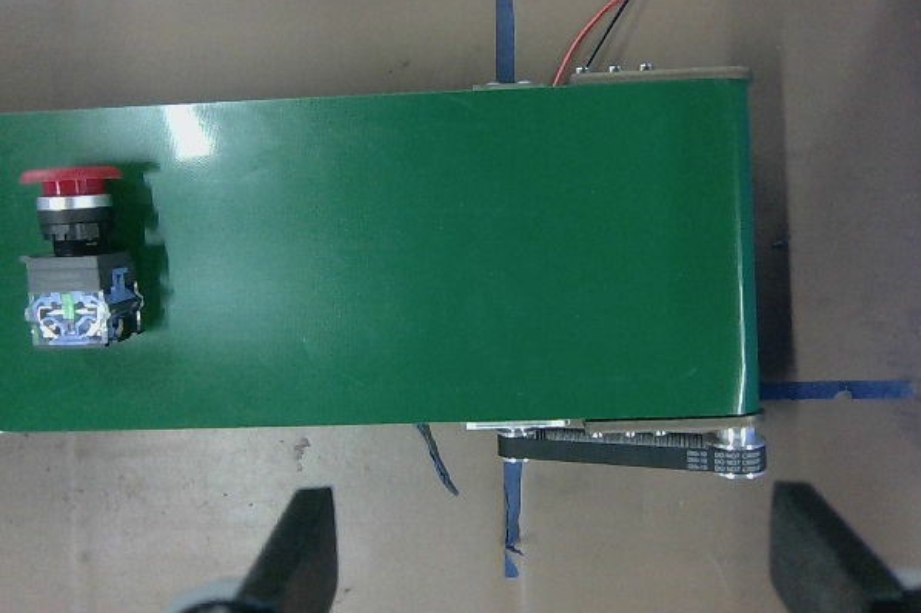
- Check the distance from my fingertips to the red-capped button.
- Estimated at 269 mm.
